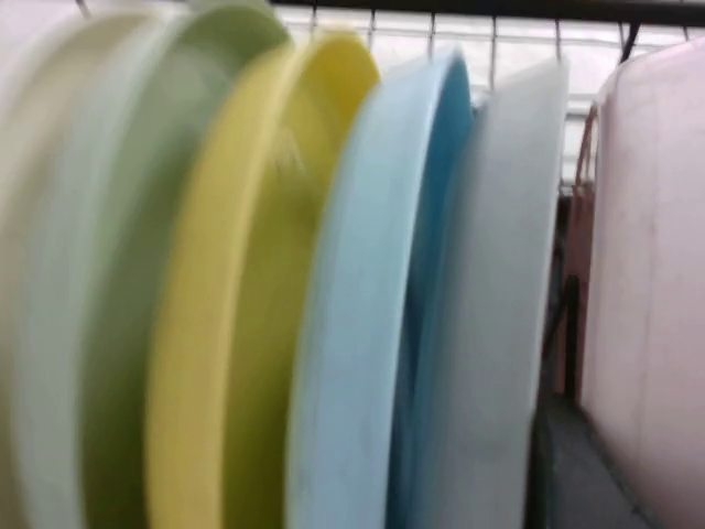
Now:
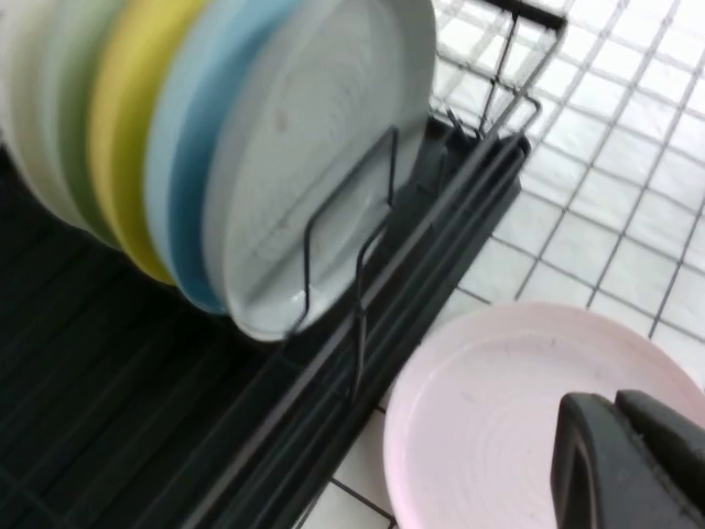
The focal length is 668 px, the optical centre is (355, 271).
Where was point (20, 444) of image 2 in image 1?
out of view
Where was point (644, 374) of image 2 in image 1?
out of view
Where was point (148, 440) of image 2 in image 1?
out of view
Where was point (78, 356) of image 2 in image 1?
out of view
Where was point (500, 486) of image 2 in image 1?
out of view
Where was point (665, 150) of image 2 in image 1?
out of view
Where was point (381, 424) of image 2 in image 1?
out of view
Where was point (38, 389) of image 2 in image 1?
out of view
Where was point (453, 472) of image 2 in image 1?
out of view
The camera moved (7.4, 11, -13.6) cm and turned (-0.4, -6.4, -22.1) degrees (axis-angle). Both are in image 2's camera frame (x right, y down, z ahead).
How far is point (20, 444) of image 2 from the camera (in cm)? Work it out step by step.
In image 1: out of view, so can't triangulate
Depth: about 34.2 cm
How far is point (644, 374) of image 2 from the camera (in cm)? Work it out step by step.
In image 1: out of view, so can't triangulate
Depth: about 38.6 cm
